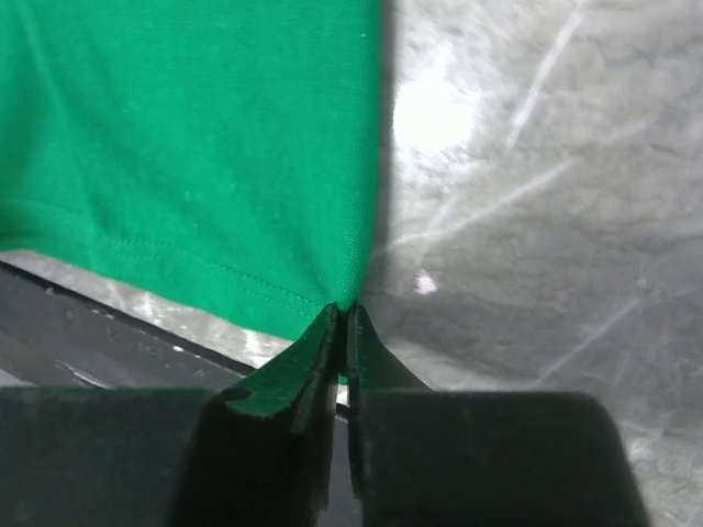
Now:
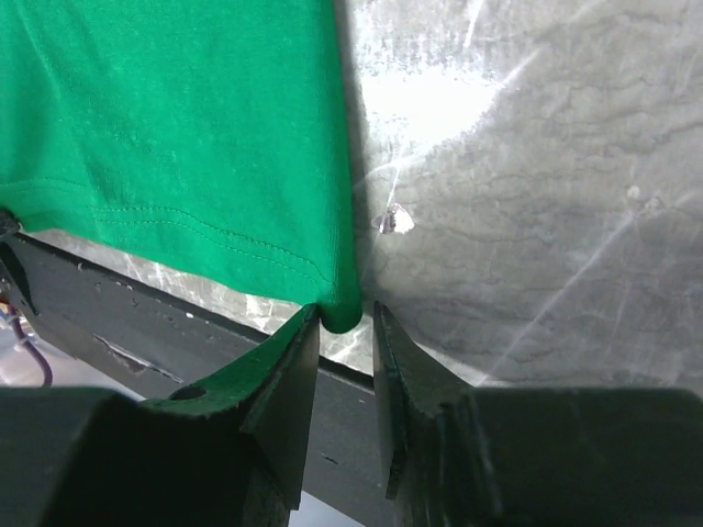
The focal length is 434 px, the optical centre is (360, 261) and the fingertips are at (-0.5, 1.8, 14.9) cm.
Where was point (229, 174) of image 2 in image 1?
[247, 221]
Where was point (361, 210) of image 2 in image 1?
[386, 271]
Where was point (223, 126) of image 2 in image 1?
[248, 176]
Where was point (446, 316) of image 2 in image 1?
[457, 369]
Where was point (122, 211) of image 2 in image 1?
[122, 243]
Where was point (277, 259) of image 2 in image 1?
[292, 305]
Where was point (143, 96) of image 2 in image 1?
[160, 136]
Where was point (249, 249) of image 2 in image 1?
[263, 292]
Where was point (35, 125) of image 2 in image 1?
[21, 146]
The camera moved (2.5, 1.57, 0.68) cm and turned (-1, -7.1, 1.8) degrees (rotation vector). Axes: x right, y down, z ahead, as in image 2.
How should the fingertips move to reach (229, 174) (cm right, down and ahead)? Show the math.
In image 1: (247, 221)
Lens distortion: small
Without the rotation = (247, 221) rotated by (1, 7.1, -1.8) degrees = (301, 217)
Shift in x = 301 - 229 = 72 px
Pixels from centre = 301 - 360 = -59 px
Depth = (focal length * move right - pixels from centre * move ahead) / shift = (434 * 2.5 - (-59) * 0.68) / 72 = (1085 - (-40.12)) / 72 = 1125.12 / 72 = 15.6 cm
Right of the camera = (x - centre x) * depth / focal length = (229 - 360) * 15.6 / 434 = -4.7 cm
Down from the camera = (y - centre y) * depth / focal length = (174 - 261) * 15.6 / 434 = -3.1 cm
From the fingertips = (right, down, depth) - fingertips = (-4.7, -3.1, 15.6) - (-0.5, 1.8, 14.9) = (-4.2, -4.9, 0.7) cm
Would closing now pinch that exact spot? no
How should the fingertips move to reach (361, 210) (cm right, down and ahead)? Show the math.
In image 1: (386, 271)
Lens distortion: small
Without the rotation = (386, 271) rotated by (1, 7.1, -1.8) degrees = (441, 262)
Shift in x = 441 - 361 = 80 px
Pixels from centre = 441 - 360 = 81 px
Depth = (focal length * move right - pixels from centre * move ahead) / shift = (434 * 2.5 - 81 * 0.68) / 80 = (1085 - 55.08) / 80 = 1029.92 / 80 = 12.9 cm
Right of the camera = (x - centre x) * depth / focal length = (361 - 360) * 12.9 / 434 = 0.0 cm
Down from the camera = (y - centre y) * depth / focal length = (210 - 261) * 12.9 / 434 = -1.5 cm
From the fingertips = (right, down, depth) - fingertips = (0.0, -1.5, 12.9) - (-0.5, 1.8, 14.9) = (0.5, -3.3, -2.0) cm
Would closing now pinch that exact spot? no
